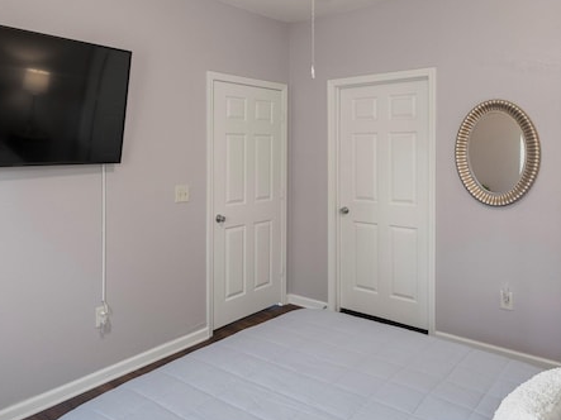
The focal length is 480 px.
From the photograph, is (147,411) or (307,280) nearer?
(147,411)

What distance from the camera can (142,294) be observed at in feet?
10.4

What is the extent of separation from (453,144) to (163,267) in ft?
7.12

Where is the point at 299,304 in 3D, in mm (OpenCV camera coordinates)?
(171, 848, 4320)

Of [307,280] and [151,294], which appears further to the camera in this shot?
[307,280]

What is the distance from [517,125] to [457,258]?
38.5 inches

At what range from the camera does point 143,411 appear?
1585 millimetres

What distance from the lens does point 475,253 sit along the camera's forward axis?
3302mm

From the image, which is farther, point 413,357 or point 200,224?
point 200,224

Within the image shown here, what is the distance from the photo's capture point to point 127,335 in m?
3.10

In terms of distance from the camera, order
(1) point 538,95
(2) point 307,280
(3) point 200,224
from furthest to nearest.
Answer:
1. (2) point 307,280
2. (3) point 200,224
3. (1) point 538,95

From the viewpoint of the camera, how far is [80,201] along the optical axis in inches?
109

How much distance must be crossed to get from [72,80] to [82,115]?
191 millimetres

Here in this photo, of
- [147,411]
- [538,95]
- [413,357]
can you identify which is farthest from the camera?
[538,95]

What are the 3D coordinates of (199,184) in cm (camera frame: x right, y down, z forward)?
(-59, -19, 350)

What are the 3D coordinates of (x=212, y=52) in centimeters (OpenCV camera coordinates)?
(-50, -115, 352)

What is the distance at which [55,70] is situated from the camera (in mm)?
2459

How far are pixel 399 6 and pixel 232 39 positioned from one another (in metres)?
1.26

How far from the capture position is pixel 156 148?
3183mm

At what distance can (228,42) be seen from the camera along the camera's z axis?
11.9ft

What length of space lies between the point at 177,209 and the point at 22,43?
4.63 ft

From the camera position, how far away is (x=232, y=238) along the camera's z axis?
3828mm

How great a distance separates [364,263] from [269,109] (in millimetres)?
1516
